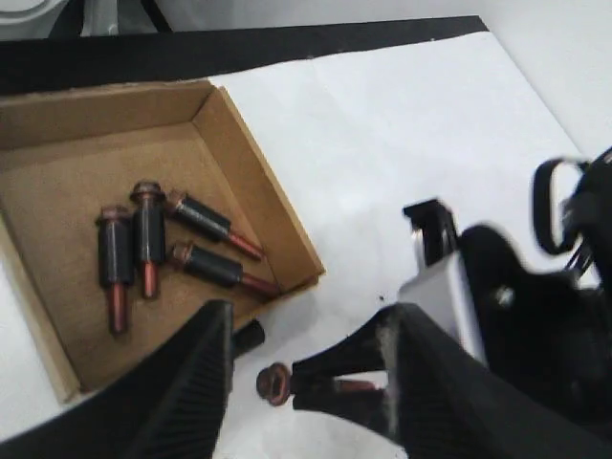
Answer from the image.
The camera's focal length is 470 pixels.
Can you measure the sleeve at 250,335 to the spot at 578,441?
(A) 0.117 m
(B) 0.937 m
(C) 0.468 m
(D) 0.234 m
D
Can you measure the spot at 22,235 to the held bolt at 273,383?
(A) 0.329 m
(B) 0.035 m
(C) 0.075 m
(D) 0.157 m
D
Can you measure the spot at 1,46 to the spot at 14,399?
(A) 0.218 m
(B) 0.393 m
A
